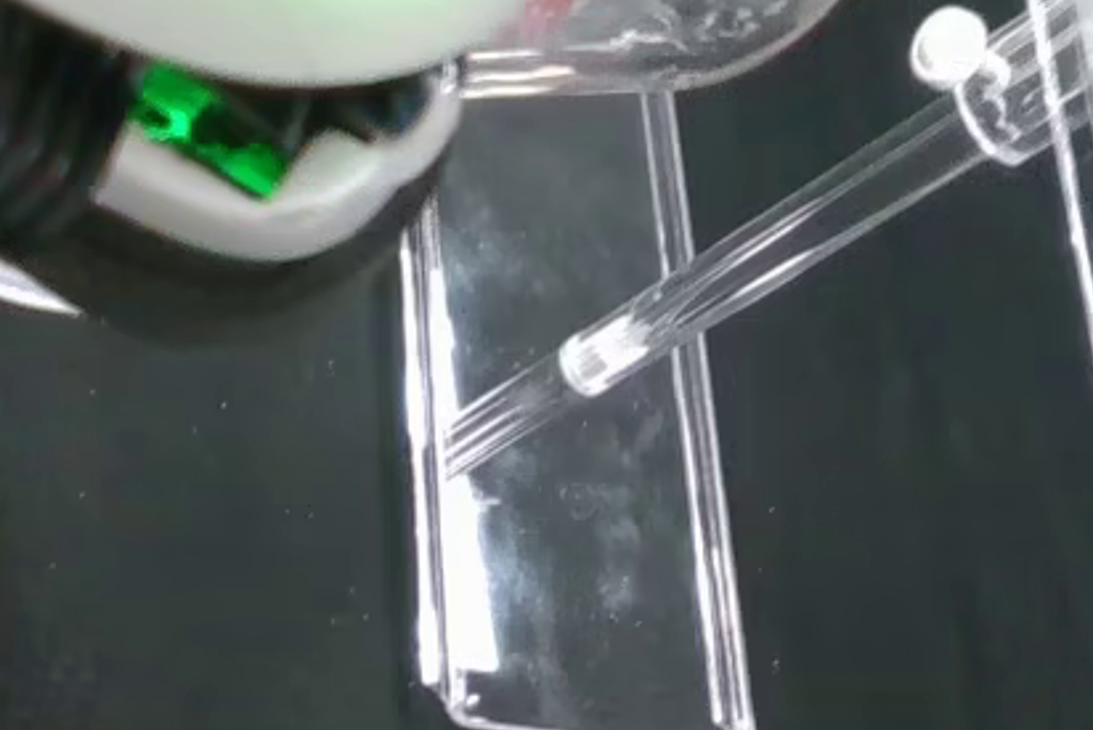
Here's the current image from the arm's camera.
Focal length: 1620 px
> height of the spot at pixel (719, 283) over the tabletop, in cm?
It's 6.2 cm up.
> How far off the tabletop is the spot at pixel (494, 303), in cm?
It's 0.0 cm up.
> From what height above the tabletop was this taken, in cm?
It's 28.1 cm up.
